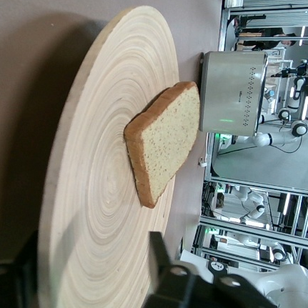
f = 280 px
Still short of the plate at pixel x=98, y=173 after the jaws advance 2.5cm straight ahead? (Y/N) Y
